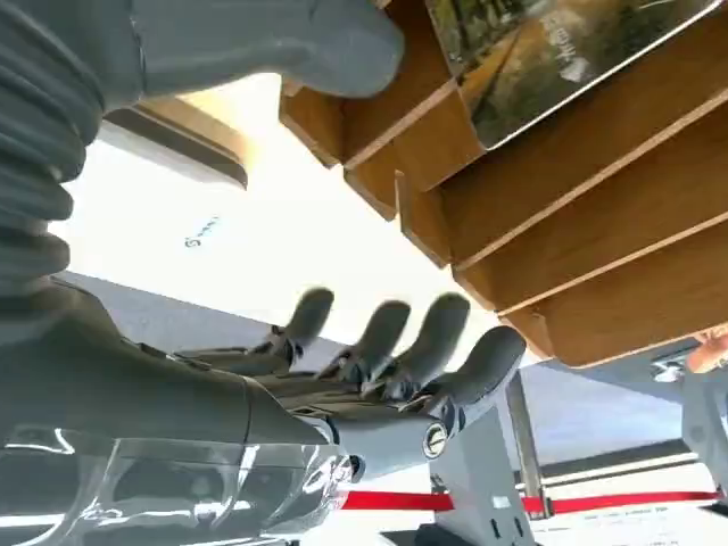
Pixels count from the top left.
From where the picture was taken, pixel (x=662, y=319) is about 15.3 cm away.
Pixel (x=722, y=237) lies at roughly 14.6 cm from the camera.
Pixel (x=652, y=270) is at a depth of 16.0 cm.
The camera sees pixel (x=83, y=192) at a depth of 26.0 cm.
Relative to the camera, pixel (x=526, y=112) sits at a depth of 10.8 cm.
